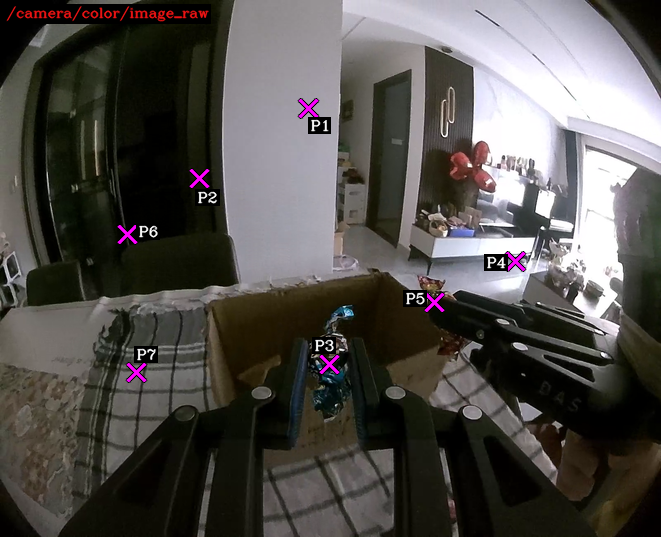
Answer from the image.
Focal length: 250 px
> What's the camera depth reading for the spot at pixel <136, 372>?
Roughly 32.4 cm.
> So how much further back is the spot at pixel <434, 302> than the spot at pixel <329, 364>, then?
That's about 2.2 cm.
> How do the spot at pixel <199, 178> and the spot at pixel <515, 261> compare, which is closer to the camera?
Closer: the spot at pixel <199, 178>
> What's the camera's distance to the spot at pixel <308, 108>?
About 106.9 cm.
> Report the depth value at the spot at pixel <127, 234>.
Somewhere near 118.7 cm.
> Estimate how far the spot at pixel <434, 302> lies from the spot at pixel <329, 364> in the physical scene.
Roughly 7.2 cm in a straight line.
